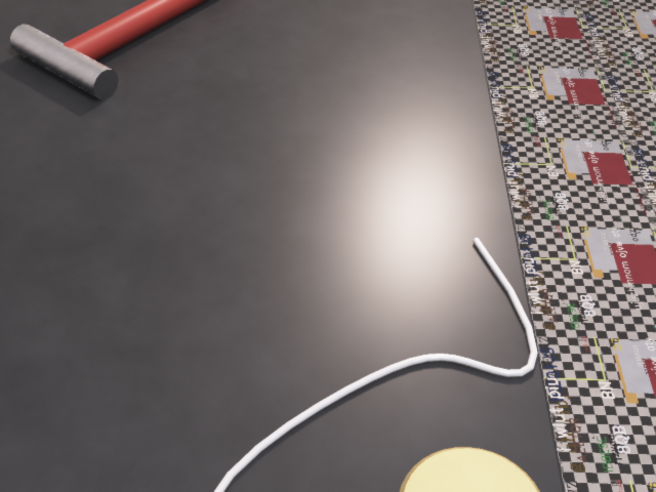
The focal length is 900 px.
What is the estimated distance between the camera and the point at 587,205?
2.072 meters

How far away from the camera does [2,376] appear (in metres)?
0.550

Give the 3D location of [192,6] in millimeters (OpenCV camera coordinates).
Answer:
(-130, -228, 857)

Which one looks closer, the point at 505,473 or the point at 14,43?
the point at 505,473

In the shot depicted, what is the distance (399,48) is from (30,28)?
0.329 metres

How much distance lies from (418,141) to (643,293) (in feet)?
4.274

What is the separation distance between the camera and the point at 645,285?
1893 millimetres

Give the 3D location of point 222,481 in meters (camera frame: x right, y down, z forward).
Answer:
(-0.058, 0.130, 0.497)

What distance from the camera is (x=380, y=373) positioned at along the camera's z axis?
0.553 metres

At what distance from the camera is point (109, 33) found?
792mm

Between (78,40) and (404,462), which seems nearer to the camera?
(404,462)

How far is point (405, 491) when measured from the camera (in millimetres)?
363

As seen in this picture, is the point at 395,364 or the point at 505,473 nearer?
the point at 505,473

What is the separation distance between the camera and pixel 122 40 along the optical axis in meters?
0.803

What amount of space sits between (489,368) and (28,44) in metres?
0.490

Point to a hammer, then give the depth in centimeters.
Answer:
(95, 44), 78.3 centimeters

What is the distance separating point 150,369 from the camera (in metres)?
0.556

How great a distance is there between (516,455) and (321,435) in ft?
0.371
